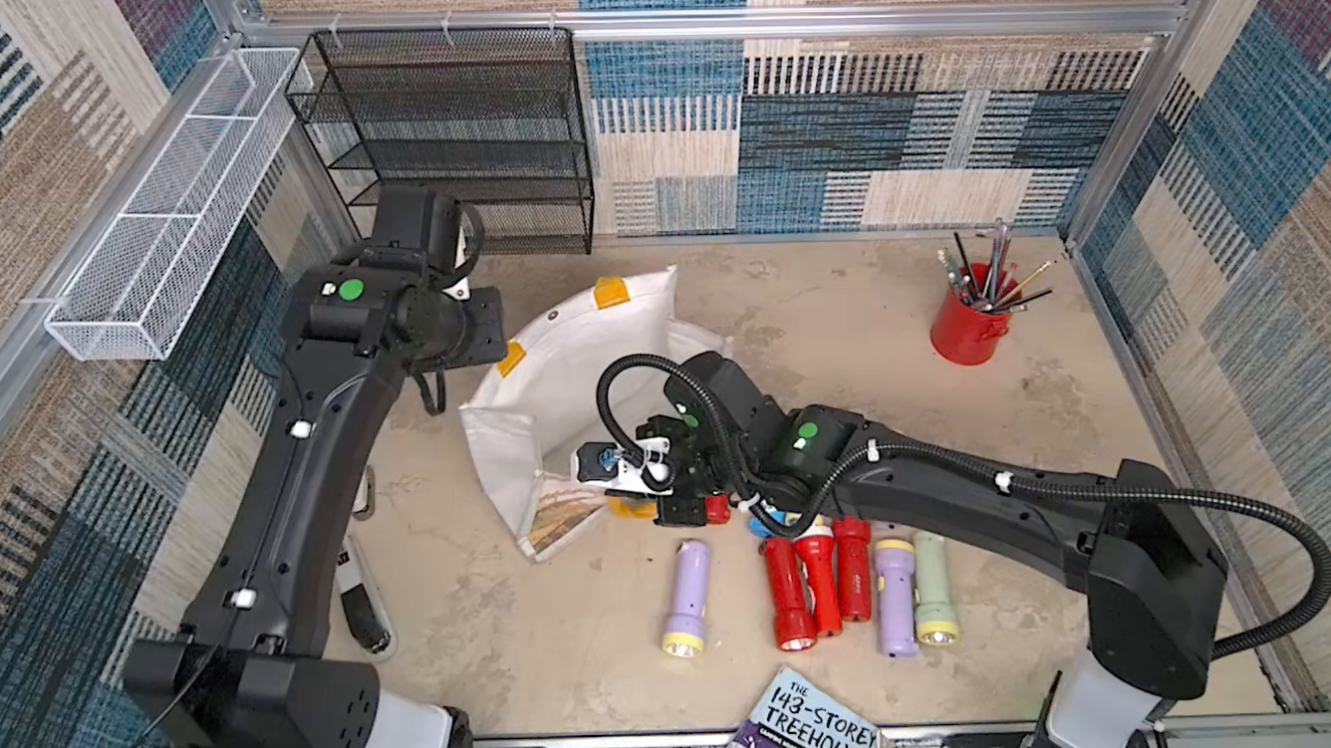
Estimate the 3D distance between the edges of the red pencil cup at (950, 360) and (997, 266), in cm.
14.7
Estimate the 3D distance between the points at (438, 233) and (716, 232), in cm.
73.6
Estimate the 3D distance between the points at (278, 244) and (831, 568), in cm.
85.5
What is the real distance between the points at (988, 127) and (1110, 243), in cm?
27.7
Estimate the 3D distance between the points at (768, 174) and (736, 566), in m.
0.594
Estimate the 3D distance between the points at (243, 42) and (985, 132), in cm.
101.8
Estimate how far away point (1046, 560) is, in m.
0.483
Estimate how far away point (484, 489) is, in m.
0.914
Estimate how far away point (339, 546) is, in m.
0.458
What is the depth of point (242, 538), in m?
0.422
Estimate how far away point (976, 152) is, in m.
1.161
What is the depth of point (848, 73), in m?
1.050
